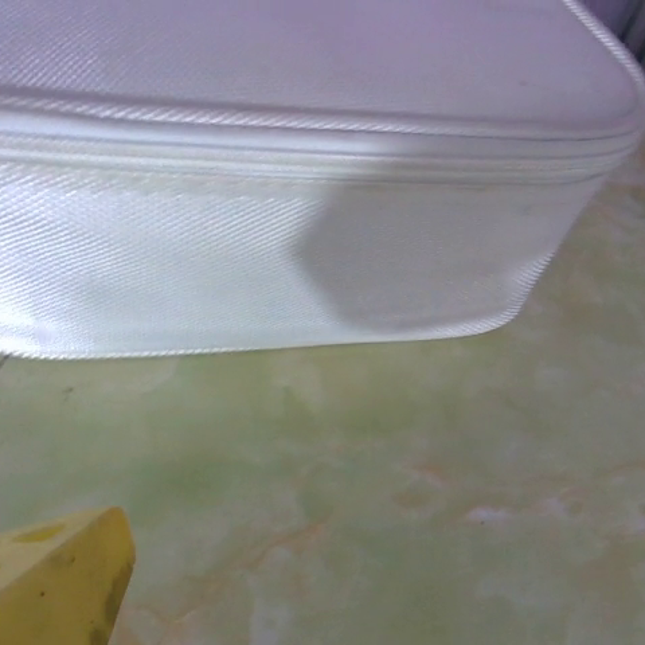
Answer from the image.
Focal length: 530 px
(1) Am I to the right of the large white square box at <284, 202>, meaning I should slide left? Yes or no?
Solution: yes
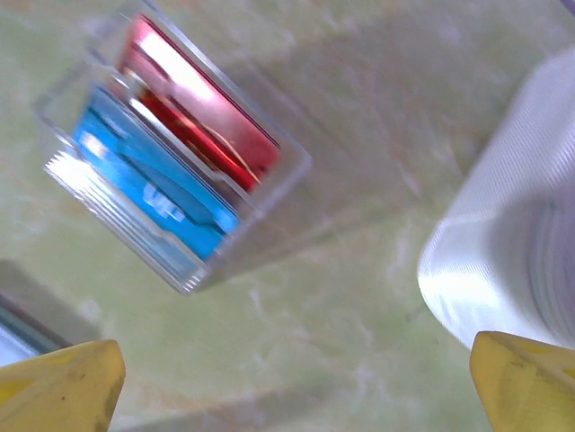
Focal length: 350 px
(2) Am I to the right of the large white box at <503, 261>, meaning I should slide left? Yes or no?
Solution: no
